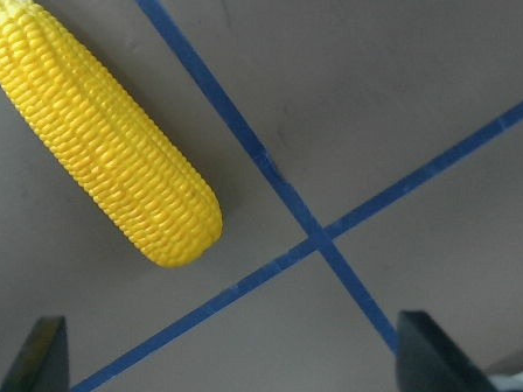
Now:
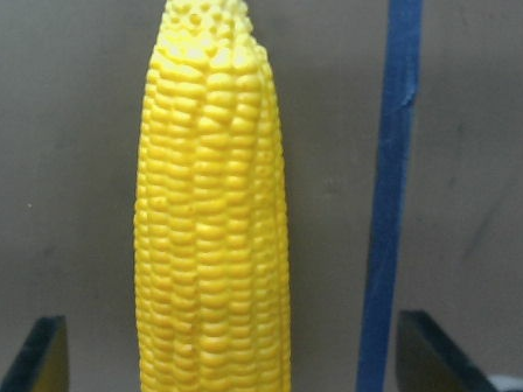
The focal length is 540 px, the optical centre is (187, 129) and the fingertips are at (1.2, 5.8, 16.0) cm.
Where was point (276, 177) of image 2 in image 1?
[80, 56]
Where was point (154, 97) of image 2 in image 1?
out of view
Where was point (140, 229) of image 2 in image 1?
[36, 132]
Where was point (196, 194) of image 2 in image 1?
[40, 91]
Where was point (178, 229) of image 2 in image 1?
[46, 115]
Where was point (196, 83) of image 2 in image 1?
out of view
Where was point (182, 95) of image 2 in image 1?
out of view
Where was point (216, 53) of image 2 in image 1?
out of view
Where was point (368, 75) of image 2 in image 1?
out of view
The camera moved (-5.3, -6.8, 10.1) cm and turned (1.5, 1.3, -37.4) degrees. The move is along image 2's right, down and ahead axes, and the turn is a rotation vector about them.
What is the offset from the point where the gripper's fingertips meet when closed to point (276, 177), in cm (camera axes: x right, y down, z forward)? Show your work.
In image 1: (80, 56)
Lens distortion: small
Corrected for the turn = (80, 56) rotated by (-1.5, -1.3, 37.4) degrees = (131, 15)
Shift in y = 15 - 177 = -162 px
Pixels from centre = 15 - 129 = -114 px
Depth = (focal length * move down - pixels from centre * move ahead) / shift = (540 * (-6.8) - (-114) * 10.1) / (-162) = (-3672 - (-1151.4)) / (-162) = -2520.6 / (-162) = 15.6 cm
Right of the camera = (x - centre x) * depth / focal length = (276 - 187) * 15.6 / 540 = 2.6 cm
Down from the camera = (y - centre y) * depth / focal length = (177 - 129) * 15.6 / 540 = 1.4 cm
From the fingertips = (right, down, depth) - fingertips = (2.6, 1.4, 15.6) - (1.2, 5.8, 16.0) = (1.4, -4.4, -0.4) cm
Would the fingertips close on that exact spot? no
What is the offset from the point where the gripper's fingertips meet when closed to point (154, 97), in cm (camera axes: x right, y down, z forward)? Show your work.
In image 1: out of view, so can't triangulate
Depth ≈ 15.2 cm
Right of the camera = (x - centre x) * depth / focal length = (154 - 187) * 15.2 / 540 = -0.9 cm
Down from the camera = (y - centre y) * depth / focal length = (97 - 129) * 15.2 / 540 = -0.9 cm
From the fingertips = (right, down, depth) - fingertips = (-0.9, -0.9, 15.2) - (1.2, 5.8, 16.0) = (-2.1, -6.7, -0.8) cm
Would the fingertips close on that exact spot? no
